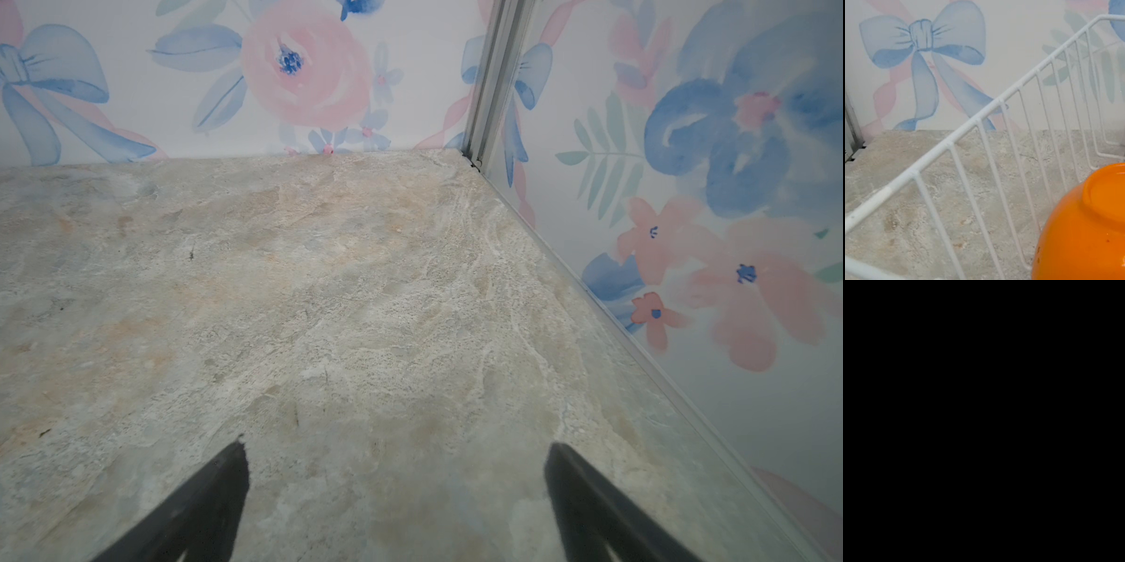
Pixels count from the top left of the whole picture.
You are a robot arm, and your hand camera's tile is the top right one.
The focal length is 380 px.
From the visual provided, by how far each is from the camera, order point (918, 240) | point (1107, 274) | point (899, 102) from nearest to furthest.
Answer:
1. point (1107, 274)
2. point (918, 240)
3. point (899, 102)

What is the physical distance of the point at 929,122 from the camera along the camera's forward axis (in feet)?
1.689

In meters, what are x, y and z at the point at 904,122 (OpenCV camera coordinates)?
(-0.098, -0.015, 0.523)

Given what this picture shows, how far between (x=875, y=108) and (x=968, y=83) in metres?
0.126

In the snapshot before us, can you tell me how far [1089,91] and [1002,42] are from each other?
11.1 centimetres

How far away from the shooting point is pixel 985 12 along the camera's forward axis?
0.449m

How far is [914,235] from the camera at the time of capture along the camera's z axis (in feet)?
1.046

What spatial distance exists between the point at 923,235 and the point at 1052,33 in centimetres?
25.2

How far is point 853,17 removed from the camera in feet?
1.591

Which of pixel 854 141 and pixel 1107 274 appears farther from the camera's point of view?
pixel 854 141

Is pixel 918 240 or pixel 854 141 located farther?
pixel 854 141

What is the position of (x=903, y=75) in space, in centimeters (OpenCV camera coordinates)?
(-9.2, -6.5, 49.9)

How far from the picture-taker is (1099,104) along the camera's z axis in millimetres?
451

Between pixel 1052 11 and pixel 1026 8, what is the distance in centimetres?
2.8

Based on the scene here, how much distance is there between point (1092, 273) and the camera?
0.560 feet

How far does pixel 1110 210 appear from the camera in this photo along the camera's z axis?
18.5 cm

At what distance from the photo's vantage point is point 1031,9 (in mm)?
437

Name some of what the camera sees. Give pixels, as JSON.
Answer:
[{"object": "rack", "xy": [882, 268]}]
